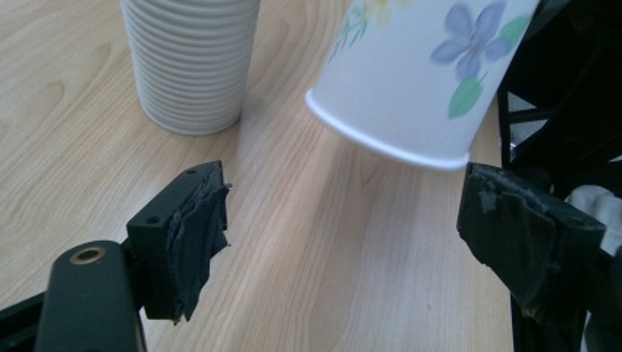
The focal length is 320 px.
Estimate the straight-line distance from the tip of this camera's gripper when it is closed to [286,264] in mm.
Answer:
95

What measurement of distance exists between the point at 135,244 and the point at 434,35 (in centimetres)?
9.9

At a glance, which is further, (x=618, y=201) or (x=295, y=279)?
(x=618, y=201)

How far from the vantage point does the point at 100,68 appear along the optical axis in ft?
0.75

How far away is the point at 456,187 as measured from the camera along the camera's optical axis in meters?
0.27

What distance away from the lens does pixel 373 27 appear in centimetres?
10.3

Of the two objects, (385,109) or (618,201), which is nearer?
(385,109)

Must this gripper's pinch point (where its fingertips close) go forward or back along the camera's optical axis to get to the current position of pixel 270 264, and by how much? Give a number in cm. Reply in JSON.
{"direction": "forward", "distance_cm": 7.6}

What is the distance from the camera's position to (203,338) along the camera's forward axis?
0.16m

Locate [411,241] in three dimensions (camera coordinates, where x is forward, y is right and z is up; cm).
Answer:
(22.6, 7.3, -4.7)

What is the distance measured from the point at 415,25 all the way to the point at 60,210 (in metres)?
0.20

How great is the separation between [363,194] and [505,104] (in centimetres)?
25.6

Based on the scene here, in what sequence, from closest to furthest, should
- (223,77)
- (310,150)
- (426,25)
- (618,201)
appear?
(426,25) → (223,77) → (310,150) → (618,201)

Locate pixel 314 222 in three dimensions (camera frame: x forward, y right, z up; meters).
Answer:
(0.212, 0.004, -0.031)

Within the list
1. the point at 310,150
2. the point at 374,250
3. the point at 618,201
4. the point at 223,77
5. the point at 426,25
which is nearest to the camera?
the point at 426,25

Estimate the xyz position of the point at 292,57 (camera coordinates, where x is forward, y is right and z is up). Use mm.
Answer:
(297, -16, 110)

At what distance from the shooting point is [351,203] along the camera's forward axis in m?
0.23

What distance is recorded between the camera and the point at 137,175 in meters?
0.20

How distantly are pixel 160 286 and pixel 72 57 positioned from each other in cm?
23.8

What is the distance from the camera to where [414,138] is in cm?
11.0

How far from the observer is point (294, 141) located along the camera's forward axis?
0.24 meters

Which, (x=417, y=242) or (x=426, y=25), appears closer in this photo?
(x=426, y=25)

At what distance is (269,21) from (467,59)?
26.5 centimetres

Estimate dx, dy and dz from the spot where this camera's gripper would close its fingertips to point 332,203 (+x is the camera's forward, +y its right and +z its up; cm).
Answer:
(11.1, 0.5, -1.3)

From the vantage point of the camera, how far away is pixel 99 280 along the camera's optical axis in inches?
2.22

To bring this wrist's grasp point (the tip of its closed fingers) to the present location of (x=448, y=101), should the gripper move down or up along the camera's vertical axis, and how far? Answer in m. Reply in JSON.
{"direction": "up", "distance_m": 0.031}

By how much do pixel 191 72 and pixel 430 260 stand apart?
19.5 centimetres
